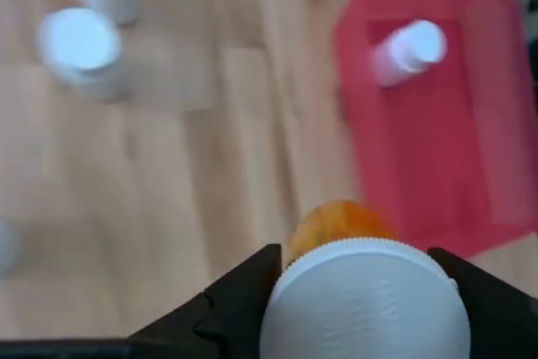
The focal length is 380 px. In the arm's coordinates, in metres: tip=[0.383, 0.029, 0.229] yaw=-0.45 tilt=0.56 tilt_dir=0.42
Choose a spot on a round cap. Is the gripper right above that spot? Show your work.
Round cap: pixel (366, 325)
Going straight down, the gripper lands at: (237, 242)
Error right in the image ~ -0.014 m (measured in the arm's xy plane; from this camera angle, the point appears right of the landing spot)
Error up in the image ~ -0.009 m
Image right, in the arm's axes = (cos(yaw), sin(yaw)) = (cos(-0.45), sin(-0.45)) = (0.900, -0.435)
Image up, in the arm's axes = (-sin(yaw), cos(yaw)) = (0.435, 0.900)
Move = error right * image right + error up * image up = -0.014 * (0.900, -0.435) + (-0.009) * (0.435, 0.900) = (-0.017, -0.002) m
Goal = tip + move = (0.383, 0.029) + (-0.017, -0.002) = (0.366, 0.027) m
Length of the move = sqrt((-0.017)**2 + (-0.002)**2) = 0.017 m
Lined up (within 0.02 m)? 0.017 < 0.02, so yes
